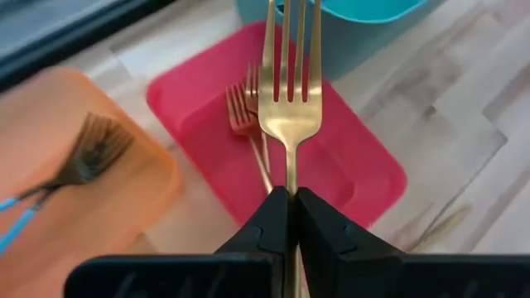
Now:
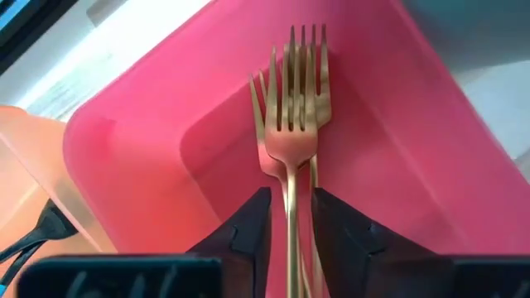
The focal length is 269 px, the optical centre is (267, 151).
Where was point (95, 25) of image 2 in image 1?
[116, 54]
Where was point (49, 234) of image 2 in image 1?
[72, 180]
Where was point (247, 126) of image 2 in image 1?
[216, 110]
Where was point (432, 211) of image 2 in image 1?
[319, 151]
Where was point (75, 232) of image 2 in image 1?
[89, 180]
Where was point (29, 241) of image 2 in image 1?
[55, 183]
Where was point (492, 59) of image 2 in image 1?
[333, 81]
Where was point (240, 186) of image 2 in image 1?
[213, 145]
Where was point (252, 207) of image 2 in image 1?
on the gripper
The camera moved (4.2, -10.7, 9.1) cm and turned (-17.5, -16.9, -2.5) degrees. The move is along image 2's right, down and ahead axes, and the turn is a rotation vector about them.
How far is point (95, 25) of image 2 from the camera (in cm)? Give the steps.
Match in image 1: (116, 54)
Lens distortion: small
Without the rotation = (116, 54) rotated by (17.5, 16.9, 2.5) degrees = (198, -40)
Disparity in x = 198 - 95 = 103 px
Pixels from centre = 198 - 267 = -69 px
Depth = (focal length * move right - pixels from centre * move ahead) / disparity = (269 * 4.2 - (-69) * 9.1) / 103 = (1129.8 - (-627.9)) / 103 = 1757.7 / 103 = 17.1 cm
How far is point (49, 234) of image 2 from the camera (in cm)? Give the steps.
Match in image 1: (72, 180)
Lens distortion: small
Without the rotation = (72, 180) rotated by (17.5, 16.9, 2.5) degrees = (173, 92)
Disparity in y = 92 - 234 = -142 px
Pixels from centre = 92 - 151 = -59 px
Depth = (focal length * move down - pixels from centre * move ahead) / disparity = (269 * (-10.7) - (-59) * 9.1) / (-142) = (-2878.3 - (-536.9)) / (-142) = -2341.4 / (-142) = 16.5 cm
